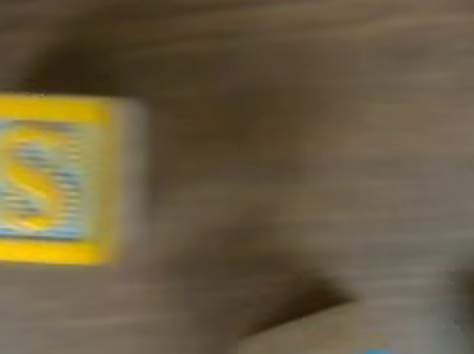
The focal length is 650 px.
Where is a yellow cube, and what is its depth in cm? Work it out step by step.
Location: (35, 155)
Edge pixels: (32, 260), (38, 97)
Size in the image = sqrt((38 - 32)**2 + (260 - 97)**2) = 163 px
True size ~ 3.1 cm
Distance from the camera = focal length * true size / size in the image = 650 * 3.1 / 163 = 12.4 cm
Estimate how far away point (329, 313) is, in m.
0.16
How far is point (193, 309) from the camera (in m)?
0.16
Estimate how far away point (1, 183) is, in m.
0.12
